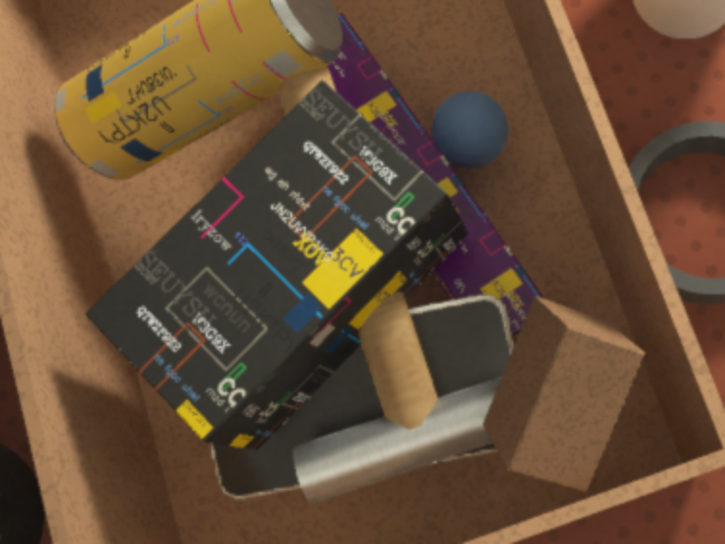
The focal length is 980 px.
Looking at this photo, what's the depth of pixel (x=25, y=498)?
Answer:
Approximately 51.3 cm
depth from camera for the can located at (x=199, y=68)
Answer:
Approximately 44.6 cm
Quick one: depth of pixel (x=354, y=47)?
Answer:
Approximately 50.7 cm
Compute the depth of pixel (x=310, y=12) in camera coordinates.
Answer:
Approximately 44.2 cm
